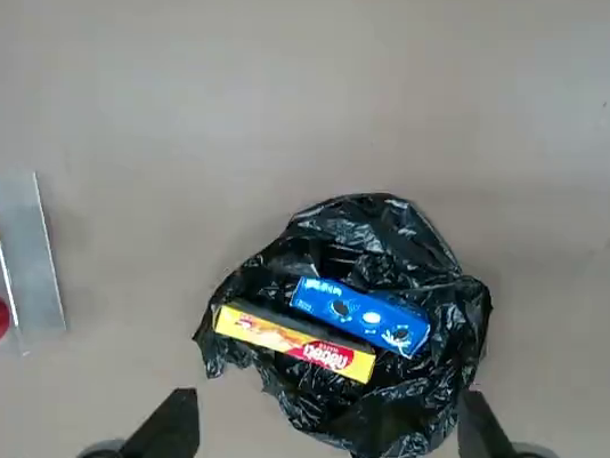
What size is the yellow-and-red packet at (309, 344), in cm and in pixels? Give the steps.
True span ≈ 20.3 cm
Endpoints: (216, 312), (373, 366)
Span in the image = sqrt((373 - 216)^2 + (366 - 312)^2) = 166 px
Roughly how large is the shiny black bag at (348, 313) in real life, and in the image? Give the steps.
True span ≈ 33.3 cm
Endpoints: (255, 256), (467, 386)
Span in the image = sqrt((467 - 255)^2 + (386 - 256)^2) = 249 px
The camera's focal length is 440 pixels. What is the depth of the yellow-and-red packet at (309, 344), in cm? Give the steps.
Distance from the camera = focal length * true span / span in the image = 440 * 20.3 / 166 = 53.8 cm
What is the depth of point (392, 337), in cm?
57.3
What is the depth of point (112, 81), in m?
0.559
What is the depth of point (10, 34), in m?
0.549
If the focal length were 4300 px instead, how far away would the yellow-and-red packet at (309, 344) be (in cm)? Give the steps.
Distance from the camera = focal length * true span / span in the image = 4300 * 20.3 / 166 = 525.8 cm
